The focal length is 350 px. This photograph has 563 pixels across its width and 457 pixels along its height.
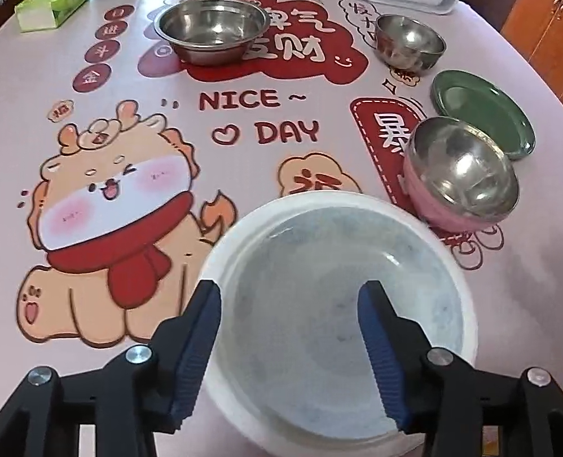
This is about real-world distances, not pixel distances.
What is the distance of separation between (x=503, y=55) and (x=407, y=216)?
57.6 centimetres

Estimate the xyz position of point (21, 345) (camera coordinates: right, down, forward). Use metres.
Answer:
(-0.215, 0.102, 0.216)

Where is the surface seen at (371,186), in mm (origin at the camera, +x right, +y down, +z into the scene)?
(90, -42, 338)

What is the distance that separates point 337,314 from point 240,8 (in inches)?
16.77

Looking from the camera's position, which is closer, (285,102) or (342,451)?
(342,451)

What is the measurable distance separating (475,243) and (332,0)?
52.6 centimetres

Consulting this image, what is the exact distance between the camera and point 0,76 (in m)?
0.37

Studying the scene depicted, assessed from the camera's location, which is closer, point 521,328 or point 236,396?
point 236,396

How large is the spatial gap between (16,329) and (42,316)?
3.0 centimetres

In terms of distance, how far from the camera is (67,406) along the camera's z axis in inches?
2.53

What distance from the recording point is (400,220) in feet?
0.98

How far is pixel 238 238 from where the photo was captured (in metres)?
0.27

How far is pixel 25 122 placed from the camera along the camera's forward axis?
1.082 ft

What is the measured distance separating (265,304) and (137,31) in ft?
1.49

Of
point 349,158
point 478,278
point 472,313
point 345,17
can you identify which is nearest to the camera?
point 472,313

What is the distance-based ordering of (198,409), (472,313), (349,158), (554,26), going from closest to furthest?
(198,409), (472,313), (349,158), (554,26)

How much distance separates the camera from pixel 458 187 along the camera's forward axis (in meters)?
0.31

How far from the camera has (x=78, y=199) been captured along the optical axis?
0.951ft

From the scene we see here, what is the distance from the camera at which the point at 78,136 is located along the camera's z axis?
0.33 meters

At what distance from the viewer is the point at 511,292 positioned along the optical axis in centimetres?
29.4

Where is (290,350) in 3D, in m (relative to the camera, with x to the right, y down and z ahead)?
(0.006, 0.091, 0.247)

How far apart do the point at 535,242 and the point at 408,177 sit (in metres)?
0.20

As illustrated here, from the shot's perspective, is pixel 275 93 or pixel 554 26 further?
pixel 554 26
